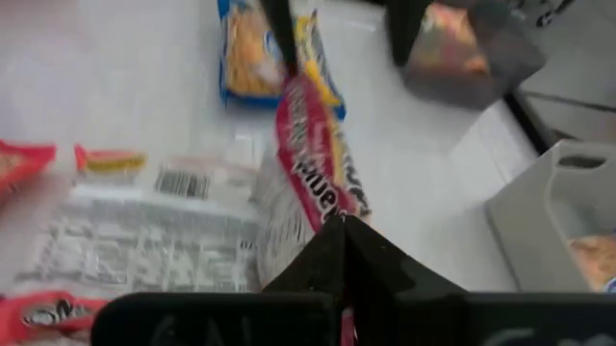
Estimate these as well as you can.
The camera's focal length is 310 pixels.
point 136,86 compared to point 395,39, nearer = Point 395,39.
far object point 411,133 vs point 554,273 = Point 411,133.
point 501,277 camera depth = 0.260m.
